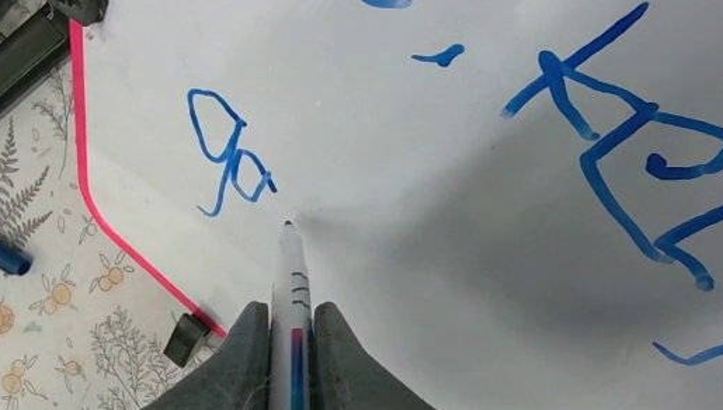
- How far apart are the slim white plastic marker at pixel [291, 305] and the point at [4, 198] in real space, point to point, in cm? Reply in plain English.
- Approximately 28.9 cm.
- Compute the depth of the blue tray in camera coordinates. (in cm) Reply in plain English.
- I'd need a view that shows the blue tray, and this one doesn't.
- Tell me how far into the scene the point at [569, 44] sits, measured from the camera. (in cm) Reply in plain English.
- Close to 12.8 cm.
